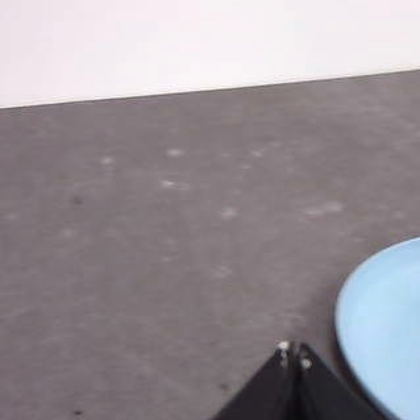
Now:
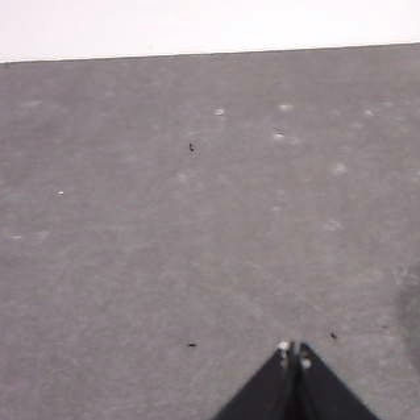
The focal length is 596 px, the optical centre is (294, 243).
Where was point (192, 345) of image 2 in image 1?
[78, 413]
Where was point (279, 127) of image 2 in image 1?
[168, 173]
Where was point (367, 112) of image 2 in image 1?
[256, 153]
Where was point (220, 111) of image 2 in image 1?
[107, 160]
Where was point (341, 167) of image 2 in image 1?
[230, 212]
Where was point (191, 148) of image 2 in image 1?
[76, 201]
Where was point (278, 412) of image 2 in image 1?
on the gripper
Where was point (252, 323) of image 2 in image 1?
[141, 382]
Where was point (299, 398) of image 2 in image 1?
on the gripper
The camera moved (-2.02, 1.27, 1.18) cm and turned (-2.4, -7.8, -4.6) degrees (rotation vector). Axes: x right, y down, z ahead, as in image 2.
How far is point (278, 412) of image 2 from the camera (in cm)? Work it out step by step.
In image 1: it moves with the camera, so can't triangulate
Depth ≈ 9.9 cm
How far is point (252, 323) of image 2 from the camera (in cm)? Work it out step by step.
In image 1: (141, 382)
Lens distortion: small
Corrected for the turn = (141, 382) rotated by (2.4, 7.8, 4.6) degrees = (217, 344)
Disparity in x = 217 − 252 = -35 px
Pixels from centre = 217 − 294 = -77 px
Depth = (focal length × move right − pixels from centre × move ahead) ÷ disparity = (596 × (-2.02) − (-77) × 1.18) ÷ (-35) = (-1203.92 − (-90.86)) ÷ (-35) = -1113.06 ÷ (-35) = 31.8 cm
